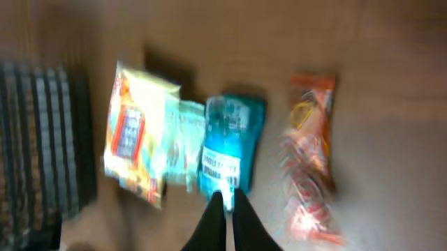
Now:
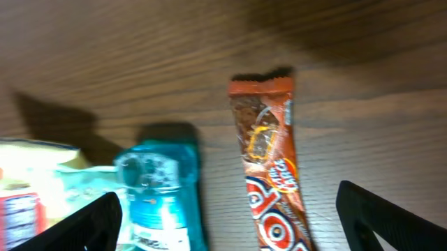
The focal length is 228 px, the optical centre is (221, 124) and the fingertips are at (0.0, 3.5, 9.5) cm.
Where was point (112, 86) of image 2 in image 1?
[215, 49]
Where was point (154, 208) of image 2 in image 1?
[223, 138]
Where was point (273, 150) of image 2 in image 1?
[310, 123]
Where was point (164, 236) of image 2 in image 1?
[223, 159]
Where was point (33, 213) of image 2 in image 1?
[138, 123]
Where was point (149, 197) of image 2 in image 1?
[222, 130]
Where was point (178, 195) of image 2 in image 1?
[243, 133]
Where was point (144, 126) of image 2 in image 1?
[229, 83]
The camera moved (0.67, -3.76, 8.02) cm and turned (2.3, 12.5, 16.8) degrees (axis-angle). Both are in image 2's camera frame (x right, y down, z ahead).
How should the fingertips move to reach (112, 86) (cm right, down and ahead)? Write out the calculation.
In image 1: (215, 49)
Lens distortion: small
Corrected for the turn = (215, 49) rotated by (-2.3, -12.5, -16.8) degrees = (144, 69)
Disparity in x = 144 - 112 = 32 px
Pixels from centre = 144 - 221 = -77 px
Depth = (focal length * move right - pixels from centre * move ahead) / disparity = (228 * 0.67 - (-77) * 8.02) / 32 = (152.76 - (-617.54)) / 32 = 770.3 / 32 = 24.1 cm
Right of the camera = (x - centre x) * depth / focal length = (112 - 221) * 24.1 / 228 = -11.5 cm
Down from the camera = (y - centre y) * depth / focal length = (86 - 124) * 24.1 / 228 = -4.0 cm
From the fingertips = (right, down, depth) - fingertips = (-11.5, -4.0, 24.1) - (0.0, 3.5, 9.5) = (-11.5, -7.5, 14.6) cm
Would the fingertips close on that exact spot? no
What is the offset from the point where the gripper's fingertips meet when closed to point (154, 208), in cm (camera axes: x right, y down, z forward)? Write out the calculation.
In image 1: (223, 138)
Lens distortion: small
Corrected for the turn = (223, 138) rotated by (-2.3, -12.5, -16.8) degrees = (179, 154)
Disparity in y = 154 - 208 = -54 px
Pixels from centre = 154 - 124 = 30 px
Depth = (focal length * move down - pixels from centre * move ahead) / disparity = (228 * (-3.76) - 30 * 8.02) / (-54) = (-857.28 - 240.6) / (-54) = -1097.88 / (-54) = 20.3 cm
Right of the camera = (x - centre x) * depth / focal length = (154 - 221) * 20.3 / 228 = -6.0 cm
Down from the camera = (y - centre y) * depth / focal length = (208 - 124) * 20.3 / 228 = 7.5 cm
From the fingertips = (right, down, depth) - fingertips = (-6.0, 7.5, 20.3) - (0.0, 3.5, 9.5) = (-6.0, 4.0, 10.8) cm
Would the fingertips close on that exact spot? no
